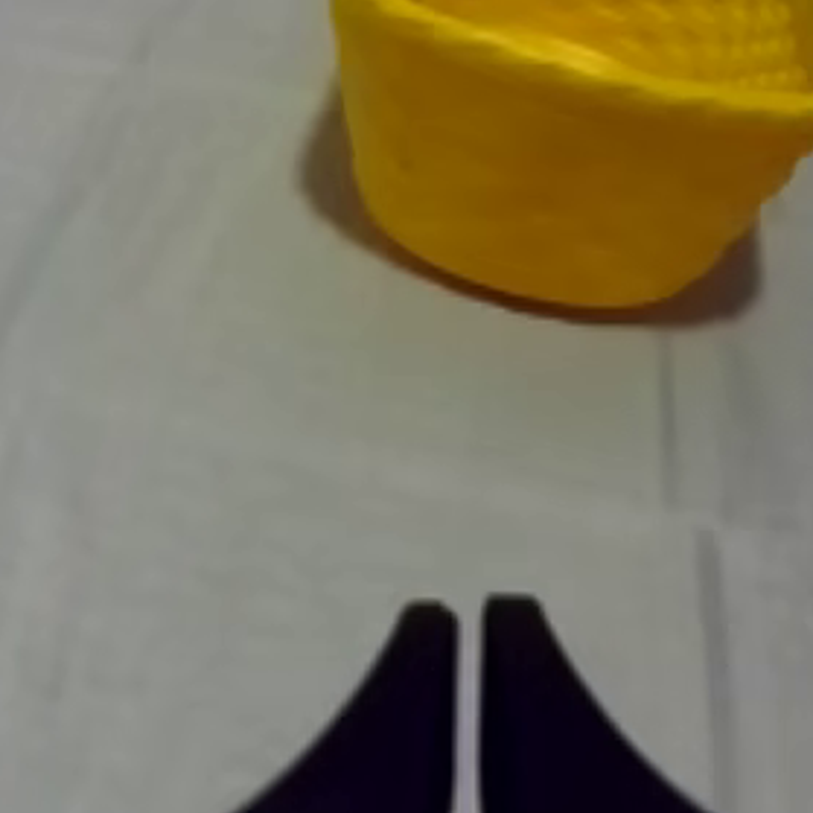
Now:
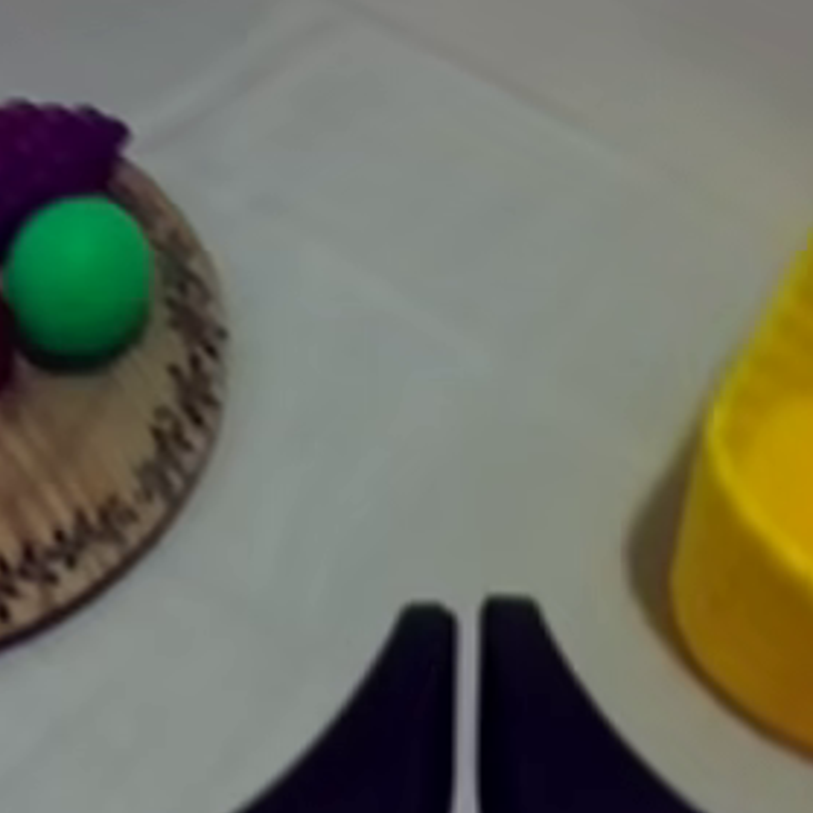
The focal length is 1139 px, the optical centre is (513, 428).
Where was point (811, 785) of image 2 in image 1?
[595, 347]
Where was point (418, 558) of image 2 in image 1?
[73, 242]
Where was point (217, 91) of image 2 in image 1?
out of view
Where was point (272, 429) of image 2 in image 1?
out of view
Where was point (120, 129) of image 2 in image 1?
out of view
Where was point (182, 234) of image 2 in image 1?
out of view
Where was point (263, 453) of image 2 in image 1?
out of view
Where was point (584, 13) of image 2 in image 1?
out of view
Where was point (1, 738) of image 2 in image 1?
out of view
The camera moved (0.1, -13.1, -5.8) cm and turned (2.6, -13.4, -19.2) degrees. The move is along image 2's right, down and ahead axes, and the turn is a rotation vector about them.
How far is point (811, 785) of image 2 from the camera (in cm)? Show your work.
Same point in image 1: (595, 347)
Lens distortion: too large to triangulate
Depth: about 44.0 cm
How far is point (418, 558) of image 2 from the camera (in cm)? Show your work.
Same point in image 1: (73, 242)
Lens distortion: too large to triangulate
Depth: about 45.4 cm
